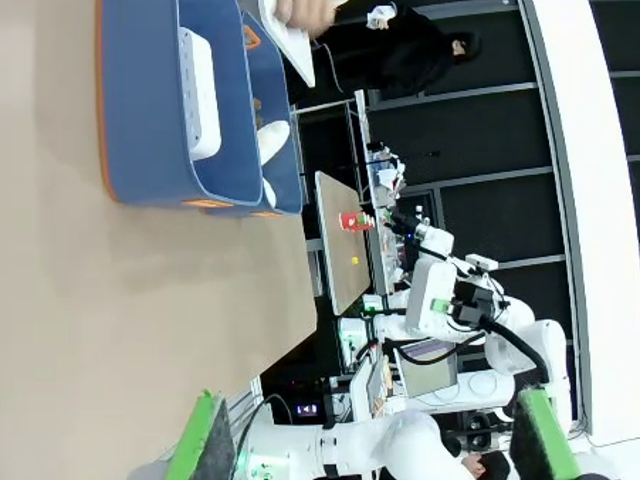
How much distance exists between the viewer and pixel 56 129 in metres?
0.38

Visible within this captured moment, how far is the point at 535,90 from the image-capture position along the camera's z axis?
4306 mm

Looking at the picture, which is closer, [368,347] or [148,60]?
[148,60]

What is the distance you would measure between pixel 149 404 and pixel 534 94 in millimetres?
4630

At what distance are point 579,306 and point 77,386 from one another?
4.46 m

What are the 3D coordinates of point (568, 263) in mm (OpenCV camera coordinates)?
(2195, 194, 4193)

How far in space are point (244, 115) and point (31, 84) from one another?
293mm

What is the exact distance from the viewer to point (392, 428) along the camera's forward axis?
92.4 cm

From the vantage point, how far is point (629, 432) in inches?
148.10

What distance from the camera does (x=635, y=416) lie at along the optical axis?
3.76 meters

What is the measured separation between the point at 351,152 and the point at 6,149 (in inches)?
173.50

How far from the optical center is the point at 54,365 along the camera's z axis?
343mm

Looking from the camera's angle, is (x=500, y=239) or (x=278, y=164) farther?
(x=500, y=239)

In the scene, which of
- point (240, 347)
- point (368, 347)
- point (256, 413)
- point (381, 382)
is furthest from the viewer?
point (381, 382)

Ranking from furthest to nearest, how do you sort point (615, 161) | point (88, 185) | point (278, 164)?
point (615, 161)
point (278, 164)
point (88, 185)

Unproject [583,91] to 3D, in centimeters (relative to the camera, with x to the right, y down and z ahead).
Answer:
(229.6, -133.1, 398.7)

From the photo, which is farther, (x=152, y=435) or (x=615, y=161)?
(x=615, y=161)

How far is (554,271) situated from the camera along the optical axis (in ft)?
14.04

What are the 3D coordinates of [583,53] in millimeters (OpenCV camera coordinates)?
(2334, -1704, 3985)

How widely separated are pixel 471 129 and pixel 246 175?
419.4 centimetres

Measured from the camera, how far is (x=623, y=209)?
389.1cm

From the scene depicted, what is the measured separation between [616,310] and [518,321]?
3.59m

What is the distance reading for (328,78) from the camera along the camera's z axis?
10.323 feet
